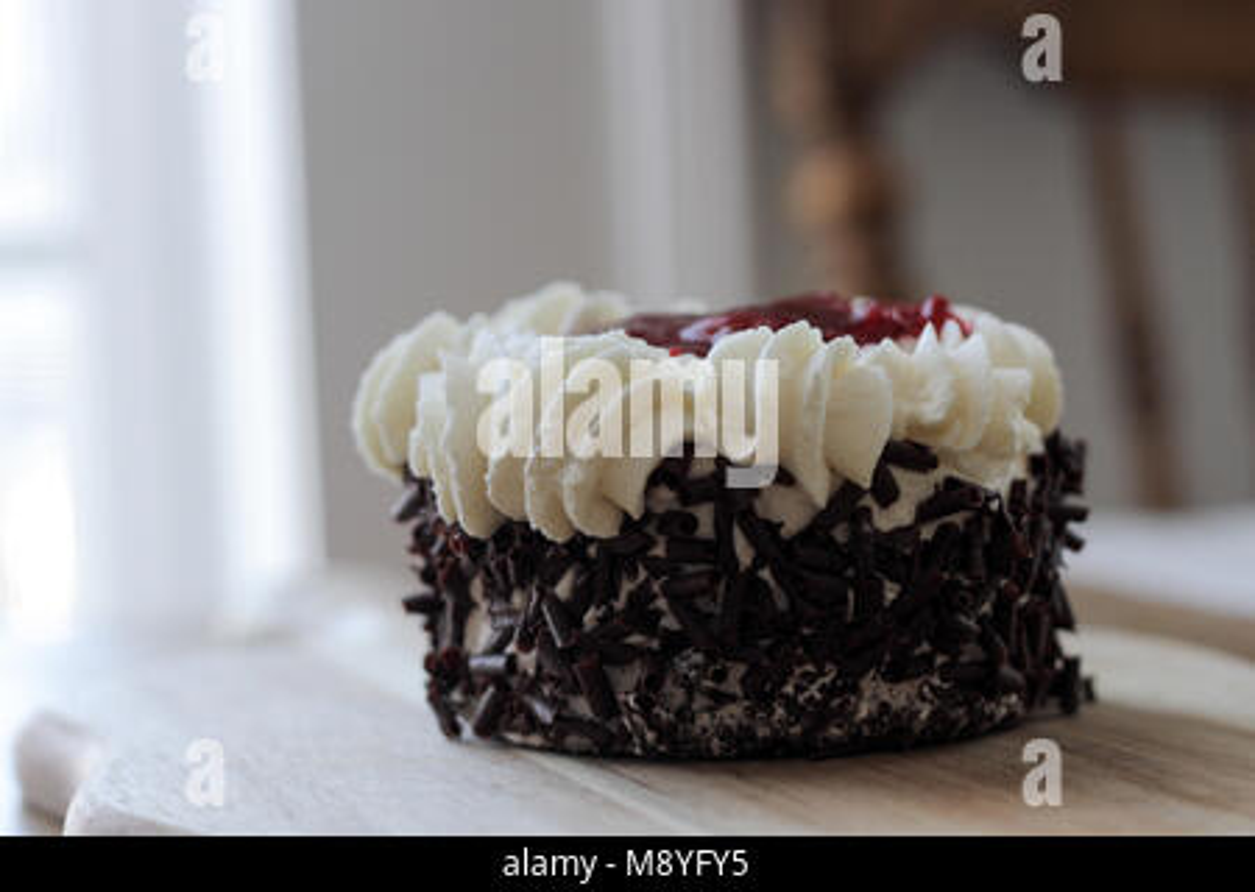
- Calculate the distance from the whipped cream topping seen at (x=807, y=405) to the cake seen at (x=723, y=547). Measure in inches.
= 1.0
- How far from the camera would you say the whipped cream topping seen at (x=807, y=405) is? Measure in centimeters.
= 38.4
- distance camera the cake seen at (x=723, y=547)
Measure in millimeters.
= 393
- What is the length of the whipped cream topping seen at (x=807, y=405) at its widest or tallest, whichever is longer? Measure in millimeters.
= 110
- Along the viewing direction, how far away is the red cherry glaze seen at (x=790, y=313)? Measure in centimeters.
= 43.8
